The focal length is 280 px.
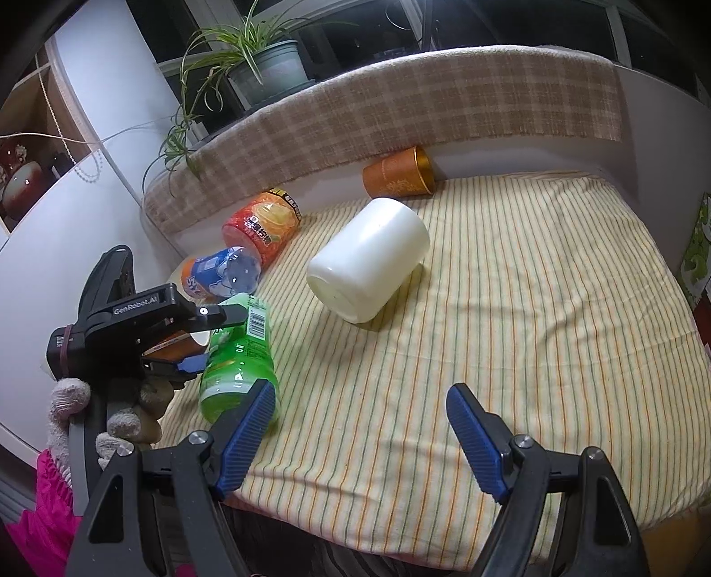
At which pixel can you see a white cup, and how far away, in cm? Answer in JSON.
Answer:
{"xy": [369, 260], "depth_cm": 21.0}

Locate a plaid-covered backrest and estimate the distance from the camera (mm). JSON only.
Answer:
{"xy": [400, 110], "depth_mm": 308}

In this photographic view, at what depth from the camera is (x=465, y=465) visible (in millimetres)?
134

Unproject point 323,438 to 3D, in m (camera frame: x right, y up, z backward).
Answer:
(-0.024, -0.111, -0.182)

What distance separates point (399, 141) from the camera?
0.345 meters

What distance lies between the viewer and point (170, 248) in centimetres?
60.1

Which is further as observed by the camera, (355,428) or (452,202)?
(452,202)

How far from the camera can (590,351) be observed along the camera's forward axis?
0.144 metres

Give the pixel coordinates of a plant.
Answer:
(261,56)

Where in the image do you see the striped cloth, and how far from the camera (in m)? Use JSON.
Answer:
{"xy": [512, 334], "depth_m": 0.183}

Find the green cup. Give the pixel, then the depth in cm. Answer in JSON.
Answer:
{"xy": [239, 356], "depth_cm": 19.5}

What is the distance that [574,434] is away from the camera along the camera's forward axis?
11.4 cm

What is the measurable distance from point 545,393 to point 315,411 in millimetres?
173

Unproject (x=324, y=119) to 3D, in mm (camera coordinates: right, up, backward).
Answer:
(-43, 240, -337)

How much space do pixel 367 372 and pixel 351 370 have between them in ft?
0.046

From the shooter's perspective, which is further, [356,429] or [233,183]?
[233,183]

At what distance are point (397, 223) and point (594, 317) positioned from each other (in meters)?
0.184

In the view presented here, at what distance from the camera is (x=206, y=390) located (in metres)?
0.174

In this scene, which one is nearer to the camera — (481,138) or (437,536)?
(437,536)

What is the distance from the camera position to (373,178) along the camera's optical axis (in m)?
0.355

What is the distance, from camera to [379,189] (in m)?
0.360

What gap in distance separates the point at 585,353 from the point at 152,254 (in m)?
0.800
